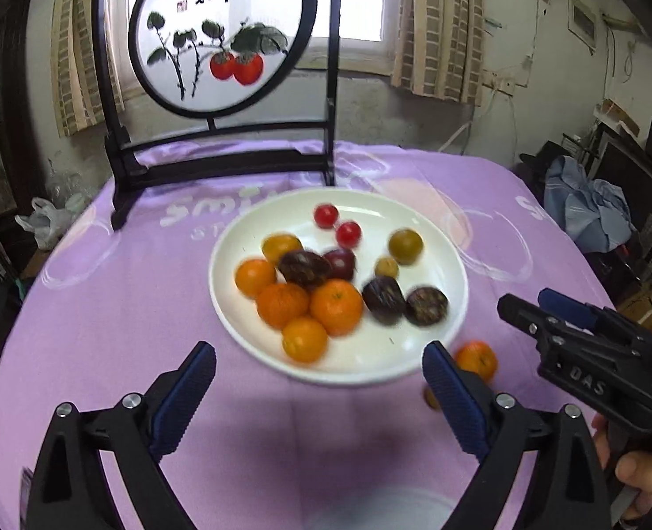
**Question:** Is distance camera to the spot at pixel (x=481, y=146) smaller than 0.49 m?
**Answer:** No.

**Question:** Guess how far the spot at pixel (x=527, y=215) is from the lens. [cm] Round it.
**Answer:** 38 cm.

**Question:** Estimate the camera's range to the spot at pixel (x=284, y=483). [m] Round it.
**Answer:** 0.14 m.

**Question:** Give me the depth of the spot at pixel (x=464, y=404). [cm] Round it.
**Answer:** 7 cm.

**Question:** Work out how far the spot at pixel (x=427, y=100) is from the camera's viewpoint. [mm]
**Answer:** 856 mm.

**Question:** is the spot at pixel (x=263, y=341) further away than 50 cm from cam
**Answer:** No.

